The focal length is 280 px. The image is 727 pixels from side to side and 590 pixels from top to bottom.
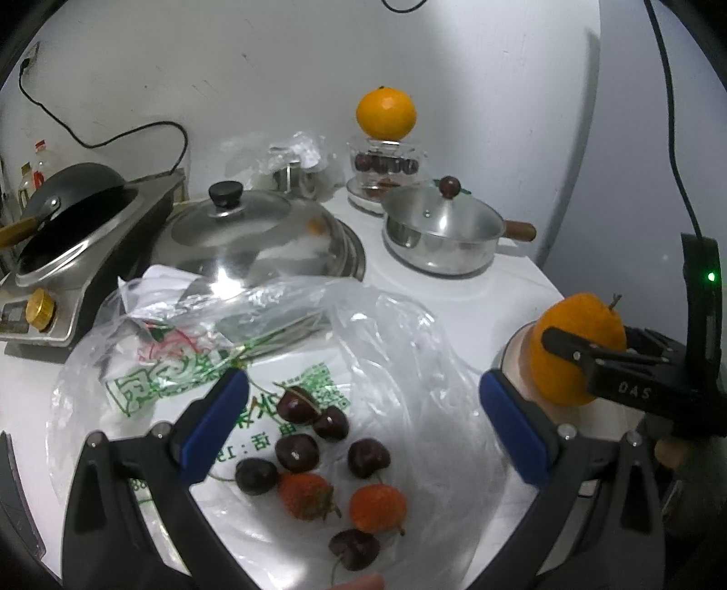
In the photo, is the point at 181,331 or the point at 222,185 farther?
the point at 222,185

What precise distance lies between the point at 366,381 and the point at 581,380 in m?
0.162

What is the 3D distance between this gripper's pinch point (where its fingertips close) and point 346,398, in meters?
0.089

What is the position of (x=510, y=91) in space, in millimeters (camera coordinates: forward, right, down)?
(446, 341, -467)

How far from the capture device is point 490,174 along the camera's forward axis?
0.589 metres

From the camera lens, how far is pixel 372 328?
0.609 feet

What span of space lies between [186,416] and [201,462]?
0.62 inches

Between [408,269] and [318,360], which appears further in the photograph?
[408,269]

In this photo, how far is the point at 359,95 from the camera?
0.442 meters

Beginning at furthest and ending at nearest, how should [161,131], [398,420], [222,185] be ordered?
[161,131] → [222,185] → [398,420]

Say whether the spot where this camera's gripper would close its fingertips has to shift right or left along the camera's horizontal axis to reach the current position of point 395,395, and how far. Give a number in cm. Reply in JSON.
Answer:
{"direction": "right", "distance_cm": 2.2}

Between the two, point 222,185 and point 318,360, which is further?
point 222,185

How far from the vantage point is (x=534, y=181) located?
0.607m

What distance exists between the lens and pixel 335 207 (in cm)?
47.4

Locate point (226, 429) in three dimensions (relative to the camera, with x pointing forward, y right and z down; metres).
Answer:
(0.084, -0.049, 0.049)

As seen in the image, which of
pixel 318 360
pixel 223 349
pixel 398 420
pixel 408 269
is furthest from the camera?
pixel 408 269

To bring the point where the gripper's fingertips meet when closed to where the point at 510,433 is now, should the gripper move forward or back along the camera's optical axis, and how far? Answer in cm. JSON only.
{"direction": "back", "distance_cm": 5.3}

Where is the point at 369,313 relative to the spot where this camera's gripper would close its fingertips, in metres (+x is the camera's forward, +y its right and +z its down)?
(0.055, 0.005, -0.022)

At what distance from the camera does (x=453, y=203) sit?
1.081 feet

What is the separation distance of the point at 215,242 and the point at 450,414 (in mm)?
265

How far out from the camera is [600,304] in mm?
157

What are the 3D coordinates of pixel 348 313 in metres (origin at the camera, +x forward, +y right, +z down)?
(0.189, -0.009, 0.013)

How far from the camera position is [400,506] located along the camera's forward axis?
125 millimetres

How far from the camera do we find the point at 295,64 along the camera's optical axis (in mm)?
379

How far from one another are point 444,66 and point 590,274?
506mm

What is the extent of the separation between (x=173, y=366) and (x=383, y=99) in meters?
0.422

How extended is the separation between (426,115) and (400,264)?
370 millimetres
